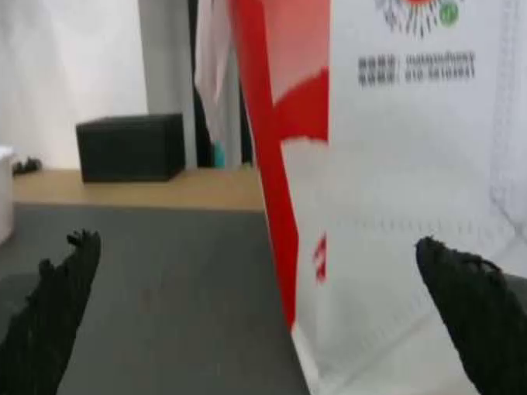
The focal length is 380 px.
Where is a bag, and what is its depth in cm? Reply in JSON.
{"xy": [422, 97], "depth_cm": 20.8}
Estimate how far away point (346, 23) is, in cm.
21.0
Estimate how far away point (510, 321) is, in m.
0.087
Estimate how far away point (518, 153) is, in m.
0.203
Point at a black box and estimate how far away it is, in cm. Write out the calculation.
Position in the image: (130, 147)
Endpoints: (79, 151), (184, 146)
Span in the image = sqrt((184 - 79)^2 + (151 - 146)^2) = 105 px
Real span: about 22.5 cm
Depth = focal length * real span / span in the image = 380 * 22.5 / 105 = 81.4 cm
